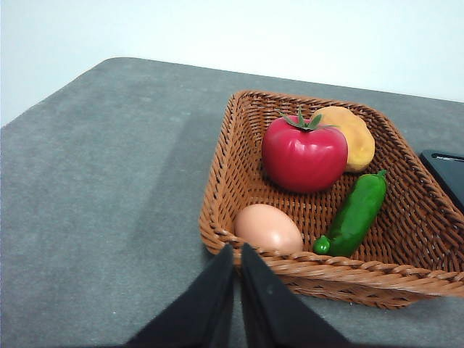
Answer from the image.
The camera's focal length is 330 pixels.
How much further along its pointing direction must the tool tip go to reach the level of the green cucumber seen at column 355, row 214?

Around 14.8 centimetres

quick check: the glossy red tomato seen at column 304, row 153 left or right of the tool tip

Right

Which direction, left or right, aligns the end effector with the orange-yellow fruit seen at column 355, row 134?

Right

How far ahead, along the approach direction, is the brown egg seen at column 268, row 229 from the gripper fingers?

Around 10.7 centimetres

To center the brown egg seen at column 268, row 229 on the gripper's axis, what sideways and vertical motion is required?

Right by 2.2 centimetres, then down by 5.2 centimetres

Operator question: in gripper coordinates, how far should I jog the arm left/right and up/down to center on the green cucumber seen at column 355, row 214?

Right by 10.0 centimetres, then down by 6.1 centimetres

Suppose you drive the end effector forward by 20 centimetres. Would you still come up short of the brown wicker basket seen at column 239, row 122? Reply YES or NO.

YES

